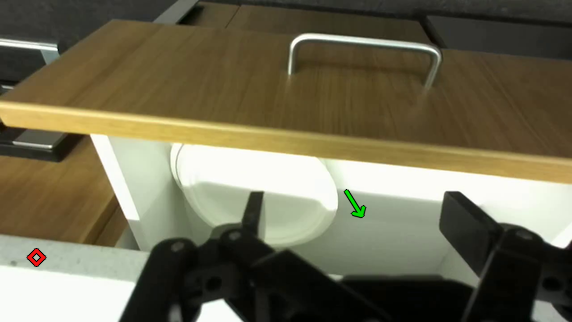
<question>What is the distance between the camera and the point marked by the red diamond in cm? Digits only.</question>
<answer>26.6</answer>
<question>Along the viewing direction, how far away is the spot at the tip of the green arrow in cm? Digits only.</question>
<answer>40.5</answer>
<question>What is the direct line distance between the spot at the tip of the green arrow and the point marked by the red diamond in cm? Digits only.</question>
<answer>32.7</answer>
